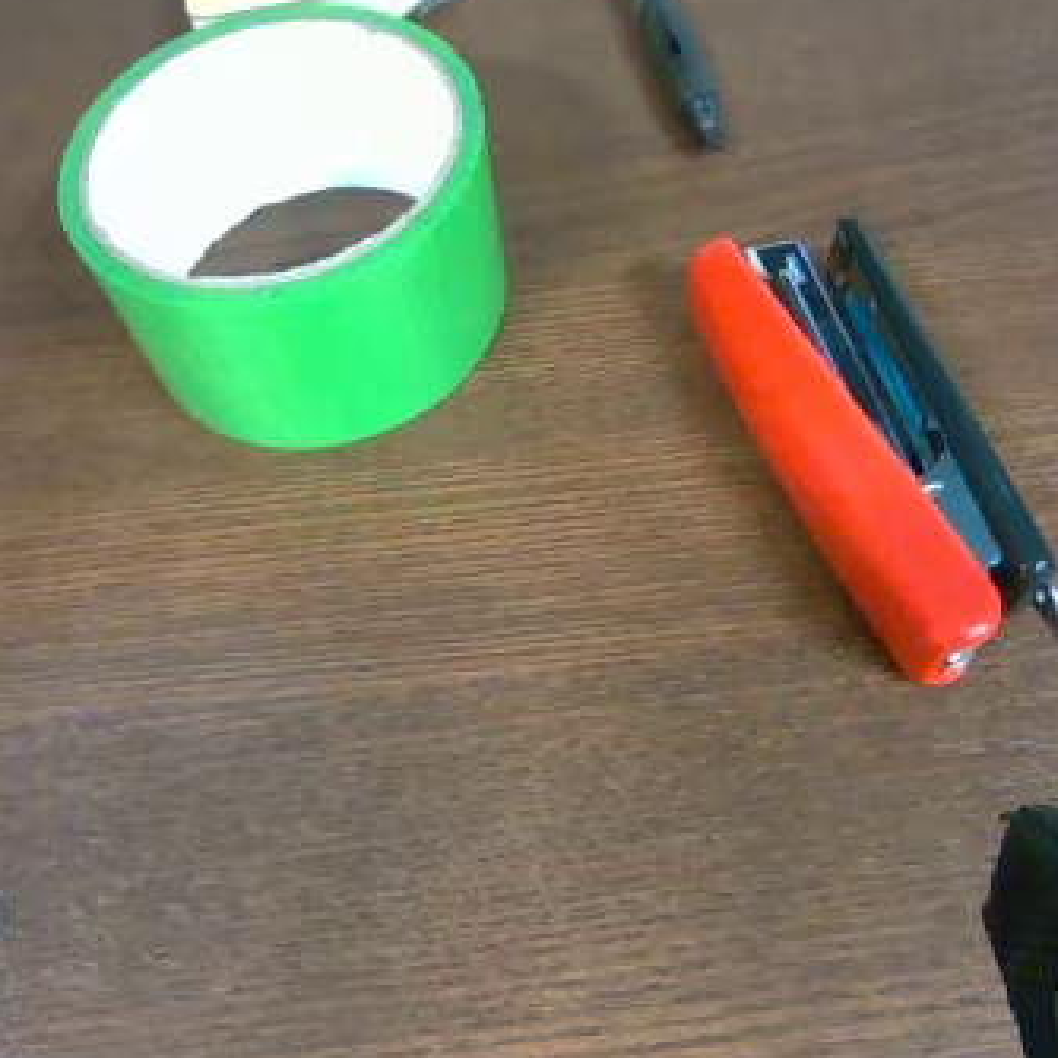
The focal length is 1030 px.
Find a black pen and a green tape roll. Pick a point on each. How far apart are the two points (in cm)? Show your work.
Black pen: pixel (682, 68), depth ≈ 27.5 cm
Green tape roll: pixel (302, 99), depth ≈ 24.6 cm
Gap in the image plane ≈ 9.8 cm
Depth gap = 27.5 − 24.6 = 2.9 cm
Distance = √(gap in the image plane² + depth gap²) = √(9.8² + 2.9²) = 10.2 cm
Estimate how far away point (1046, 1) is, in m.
0.284
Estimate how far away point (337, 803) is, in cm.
19.2
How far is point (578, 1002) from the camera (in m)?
0.172
